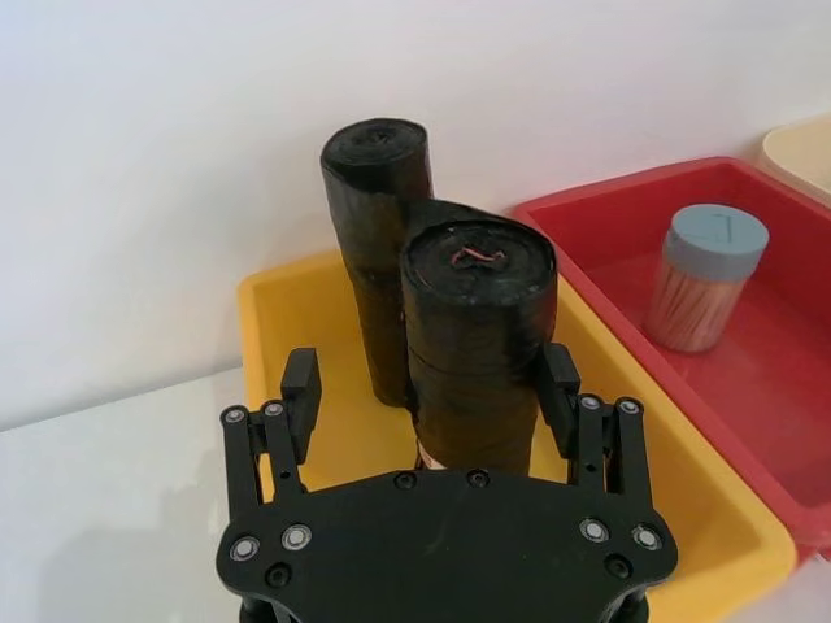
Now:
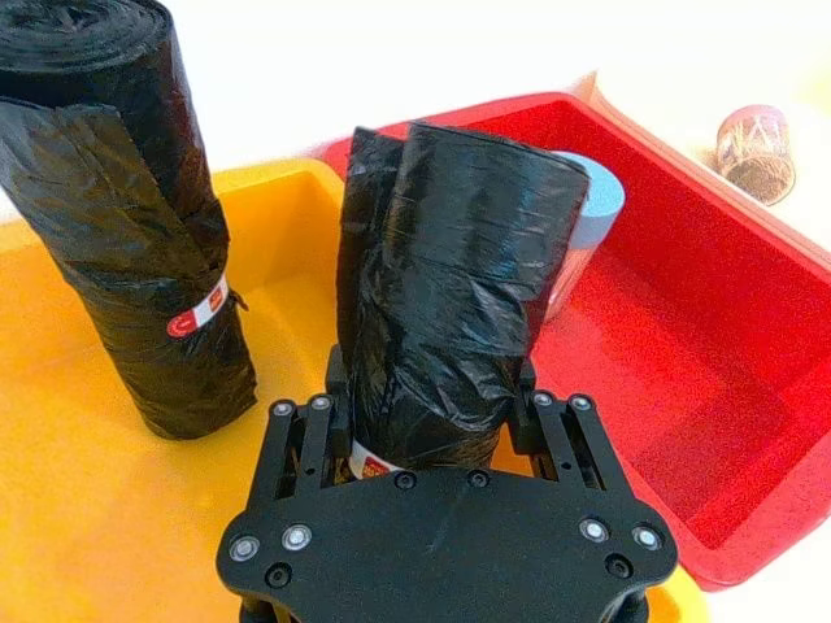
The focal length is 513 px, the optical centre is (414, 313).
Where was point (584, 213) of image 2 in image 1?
[721, 251]
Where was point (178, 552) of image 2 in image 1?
hidden
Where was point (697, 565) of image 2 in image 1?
[795, 520]
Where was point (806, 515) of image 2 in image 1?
out of view
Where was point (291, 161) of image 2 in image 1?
hidden
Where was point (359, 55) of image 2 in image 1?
[532, 143]
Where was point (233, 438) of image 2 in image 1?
hidden
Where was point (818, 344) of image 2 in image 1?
out of view
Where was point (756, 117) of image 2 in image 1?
out of view
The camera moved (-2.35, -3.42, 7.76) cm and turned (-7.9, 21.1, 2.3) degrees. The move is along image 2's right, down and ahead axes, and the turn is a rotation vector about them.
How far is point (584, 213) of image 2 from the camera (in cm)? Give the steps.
In image 1: (721, 251)
Lens distortion: small
With the camera's turn undone = (721, 251) rotated by (7.9, -21.1, -2.3) degrees = (503, 182)
Shift in x = 503 - 584 = -81 px
Pixels from centre = 503 - 414 = 89 px
Depth = (focal length · move right - pixels from centre · move ahead) / shift = (513 · (-2.35) - 89 · 7.76) / (-81) = (-1205.55 - 690.64) / (-81) = -1896.19 / (-81) = 23.4 cm
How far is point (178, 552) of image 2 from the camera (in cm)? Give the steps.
In image 1: hidden, so can't triangulate
Depth by eye ≈ 19.4 cm
